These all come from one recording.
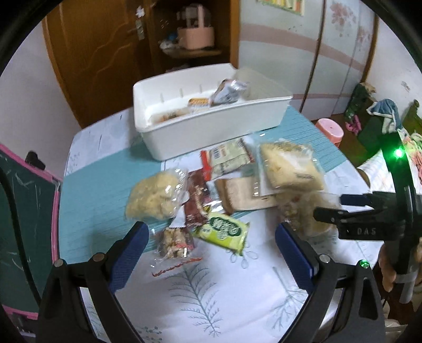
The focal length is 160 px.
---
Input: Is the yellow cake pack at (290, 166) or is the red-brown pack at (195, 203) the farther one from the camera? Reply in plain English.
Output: Of the yellow cake pack at (290, 166) and the red-brown pack at (195, 203), the more distant from the viewpoint is the yellow cake pack.
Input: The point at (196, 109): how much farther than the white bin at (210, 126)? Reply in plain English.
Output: The additional distance from the camera to the point at (196, 109), beyond the white bin at (210, 126), is 89 millimetres.
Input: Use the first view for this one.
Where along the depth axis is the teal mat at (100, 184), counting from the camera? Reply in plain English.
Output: The camera depth at the teal mat at (100, 184) is 269 millimetres.
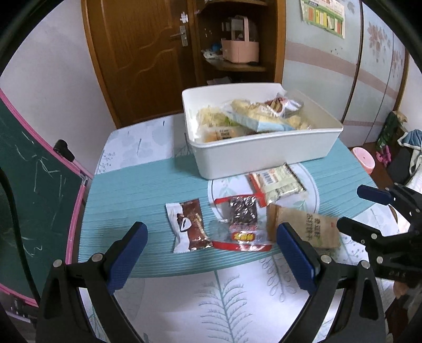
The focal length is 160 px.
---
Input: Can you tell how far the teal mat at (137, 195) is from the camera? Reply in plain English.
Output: Along the camera's viewing axis, the teal mat at (137, 195) is 275 millimetres out.
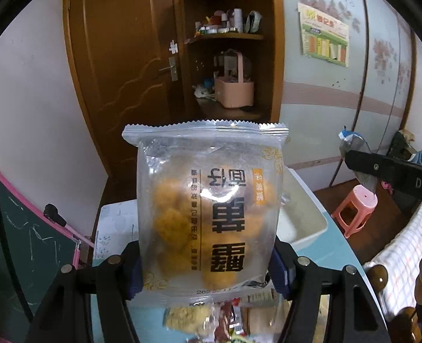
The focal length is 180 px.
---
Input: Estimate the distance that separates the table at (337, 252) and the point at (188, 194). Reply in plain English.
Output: Straight-line distance, the table at (337, 252) to the point at (188, 194): 453 millimetres.
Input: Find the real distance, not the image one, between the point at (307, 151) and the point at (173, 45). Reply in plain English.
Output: Measured point to point, the point at (307, 151) and the point at (173, 45) are 1176 millimetres apart.
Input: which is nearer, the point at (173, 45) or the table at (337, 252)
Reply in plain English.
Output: Looking at the point at (173, 45) and the table at (337, 252), the camera sits closer to the table at (337, 252).
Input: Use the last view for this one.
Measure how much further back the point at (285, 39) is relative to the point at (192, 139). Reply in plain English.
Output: The depth of the point at (285, 39) minus the depth of the point at (192, 139) comes out to 491 millimetres.
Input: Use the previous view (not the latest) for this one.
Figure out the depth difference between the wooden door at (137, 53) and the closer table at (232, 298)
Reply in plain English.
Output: The range offset of the wooden door at (137, 53) beyond the table at (232, 298) is 750 millimetres.
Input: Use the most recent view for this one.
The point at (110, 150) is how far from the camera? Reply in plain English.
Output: Looking through the camera, the point at (110, 150) is about 1386 millimetres away.
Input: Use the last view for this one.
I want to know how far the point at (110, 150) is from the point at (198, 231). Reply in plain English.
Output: The real-world distance between the point at (110, 150) and the point at (198, 231) is approximately 1605 millimetres.
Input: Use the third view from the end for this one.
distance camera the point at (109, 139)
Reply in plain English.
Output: From where the picture was taken, the point at (109, 139) is about 345 millimetres away.
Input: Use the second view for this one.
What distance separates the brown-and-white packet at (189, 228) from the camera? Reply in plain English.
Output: The brown-and-white packet at (189, 228) is at a depth of 213 millimetres.
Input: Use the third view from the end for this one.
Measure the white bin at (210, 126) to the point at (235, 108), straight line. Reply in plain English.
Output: The vector from the white bin at (210, 126) to the point at (235, 108) has a length of 52 millimetres.
